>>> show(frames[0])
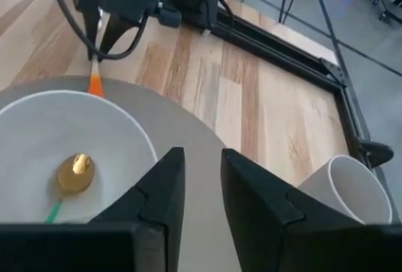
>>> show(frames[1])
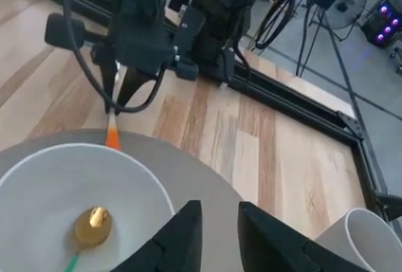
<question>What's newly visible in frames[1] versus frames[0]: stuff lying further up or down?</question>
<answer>up</answer>
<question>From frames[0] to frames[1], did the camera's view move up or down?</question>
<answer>up</answer>
